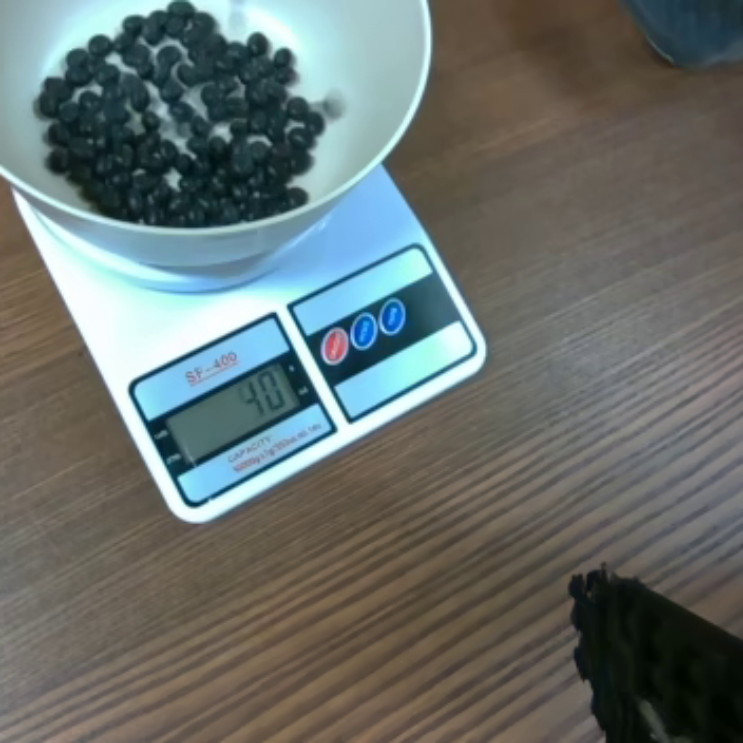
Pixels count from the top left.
The image puts the scale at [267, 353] at a depth of 11.0 inches.
To grasp the bowl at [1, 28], the jaws have to slide left.
The bowl lies ahead of the gripper tips, along the gripper axis, by 8.2 inches.
